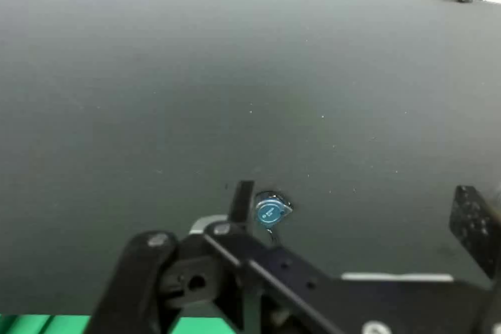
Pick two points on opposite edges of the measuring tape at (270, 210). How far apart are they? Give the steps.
Physical span ≈ 6.6 cm
Edge pixels: (261, 225), (279, 193)
Apparent span = √((279 - 261)² + (225 - 193)²) = 37 px
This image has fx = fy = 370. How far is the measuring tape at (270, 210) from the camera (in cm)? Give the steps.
Depth = focal length · physical span / apparent span = 370 · 6.6 / 37 = 66.0 cm
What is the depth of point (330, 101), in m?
0.611
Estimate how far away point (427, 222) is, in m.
0.748
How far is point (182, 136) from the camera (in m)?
0.614
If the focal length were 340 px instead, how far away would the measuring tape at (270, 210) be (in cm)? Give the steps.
Depth = focal length · physical span / apparent span = 340 · 6.6 / 37 = 60.6 cm
